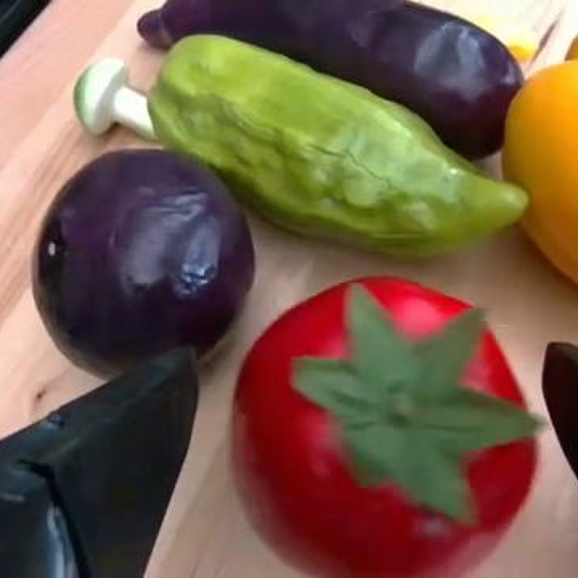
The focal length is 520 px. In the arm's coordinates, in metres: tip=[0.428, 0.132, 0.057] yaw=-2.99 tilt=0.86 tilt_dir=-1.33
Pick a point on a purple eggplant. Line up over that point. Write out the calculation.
Purple eggplant: pixel (349, 56)
Spot straight below the gripper: (363, 379)
Gap right in the picture ≈ -0.001 m
Gap up in the picture ≈ 0.115 m
Picture right, in the arm's axes = (cos(yaw), sin(yaw)) = (cos(-2.99), sin(-2.99)) = (-0.989, -0.151)
Picture up, in the arm's axes = (-sin(yaw), cos(yaw)) = (0.151, -0.989)
Move = gap right × picture right + gap up × picture up = -0.001 × (-0.989, -0.151) + 0.115 × (0.151, -0.989) = (0.018, -0.114) m
Target = tip + move = (0.428, 0.132) + (0.018, -0.114) = (0.446, 0.018) m
Distance to move = √(0.018² + (-0.114)²) = 0.115 m
Lined up before the move (within 0.02 m)? 0.115 ≥ 0.02, so no
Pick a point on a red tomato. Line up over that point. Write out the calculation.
Red tomato: pixel (389, 424)
Spot straight below the gripper: (363, 379)
Gap right in the picture ≈ 0.004 m
Gap up in the picture ≈ -0.013 m
Picture right, in the arm's axes = (cos(yaw), sin(yaw)) = (cos(-2.99), sin(-2.99)) = (-0.989, -0.151)
Picture up, in the arm's axes = (-sin(yaw), cos(yaw)) = (0.151, -0.989)
Move = gap right × picture right + gap up × picture up = 0.004 × (-0.989, -0.151) + (-0.013) × (0.151, -0.989) = (-0.006, 0.012) m
Target = tip + move = (0.428, 0.132) + (-0.006, 0.012) = (0.422, 0.144) m
Distance to move = √((-0.006)² + 0.012²) = 0.013 m
Lined up before the move (within 0.02 m)? 0.013 < 0.02, so yes
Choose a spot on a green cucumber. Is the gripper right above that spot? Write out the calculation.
Green cucumber: pixel (317, 153)
Spot straight below the gripper: (363, 379)
Gap right in the picture ≈ -0.011 m
Gap up in the picture ≈ 0.067 m
Picture right, in the arm's axes = (cos(yaw), sin(yaw)) = (cos(-2.99), sin(-2.99)) = (-0.989, -0.151)
Picture up, in the arm's axes = (-sin(yaw), cos(yaw)) = (0.151, -0.989)
Move = gap right × picture right + gap up × picture up = -0.011 × (-0.989, -0.151) + 0.067 × (0.151, -0.989) = (0.021, -0.065) m
Target = tip + move = (0.428, 0.132) + (0.021, -0.065) = (0.449, 0.067) m
Distance to move = √(0.021² + (-0.065)²) = 0.068 m
Lined up (within 0.02 m)? 0.068 ≥ 0.02, so no
